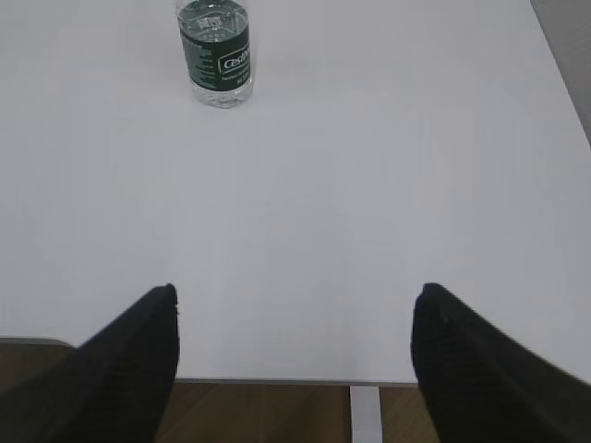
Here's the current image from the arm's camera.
How far into the scene is the surface at [107, 292], counting from the camera? Answer: Roughly 333 millimetres from the viewpoint.
Which of the surface at [427, 335] and the surface at [561, 191] is at the greater distance from the camera? Answer: It's the surface at [561, 191].
I'm trying to figure out how much farther back the surface at [551, 152] is than the surface at [164, 314]. Any idea? Answer: That's about 315 millimetres.
